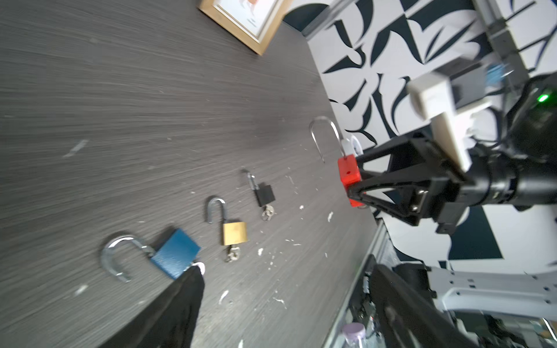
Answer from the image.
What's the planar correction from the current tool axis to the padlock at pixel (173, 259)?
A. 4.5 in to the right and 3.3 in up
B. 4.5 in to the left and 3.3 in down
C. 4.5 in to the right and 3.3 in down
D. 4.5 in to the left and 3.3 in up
B

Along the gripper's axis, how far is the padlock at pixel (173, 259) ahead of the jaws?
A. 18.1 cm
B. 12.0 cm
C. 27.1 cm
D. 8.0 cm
D

